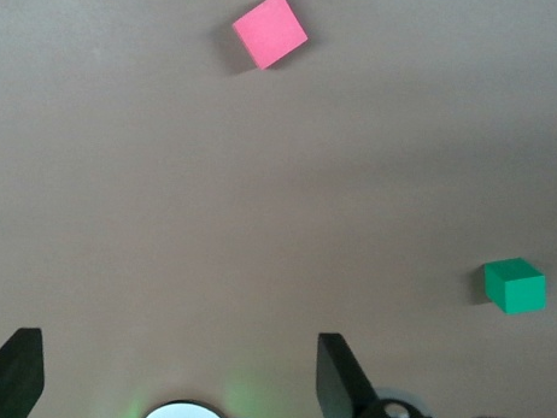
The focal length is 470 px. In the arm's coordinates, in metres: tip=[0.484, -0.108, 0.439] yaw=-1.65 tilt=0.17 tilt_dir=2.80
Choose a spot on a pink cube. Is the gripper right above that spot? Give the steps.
Pink cube: at (269, 29)
Spot straight below the gripper: (216, 142)
Offset right in the image ≈ 0.062 m
Offset up in the image ≈ 0.132 m
Image right, in the arm's axes = (cos(yaw), sin(yaw)) = (cos(-1.65), sin(-1.65)) = (-0.079, -0.997)
Image up, in the arm's axes = (-sin(yaw), cos(yaw)) = (0.997, -0.079)
Move = offset right × image right + offset up × image up = 0.062 × (-0.079, -0.997) + 0.132 × (0.997, -0.079) = (0.127, -0.072) m
Target = tip + move = (0.484, -0.108) + (0.127, -0.072) = (0.611, -0.180) m
Length of the move = √(0.127² + (-0.072)²) = 0.146 m
Lined up (within 0.02 m)? 0.146 ≥ 0.02, so no
